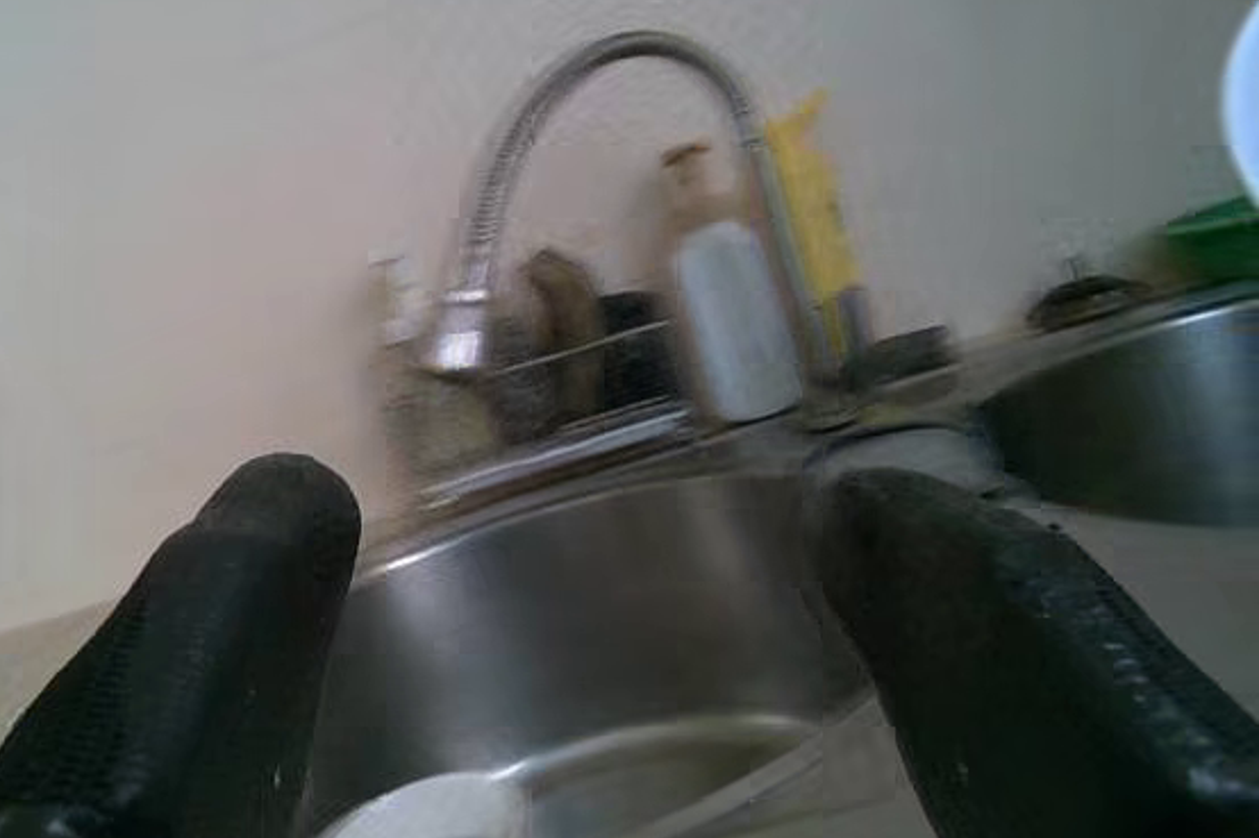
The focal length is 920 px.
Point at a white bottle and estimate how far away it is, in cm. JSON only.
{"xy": [730, 314], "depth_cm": 61.0}
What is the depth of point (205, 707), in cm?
6.2
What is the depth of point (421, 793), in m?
0.526
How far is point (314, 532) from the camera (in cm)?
8.9
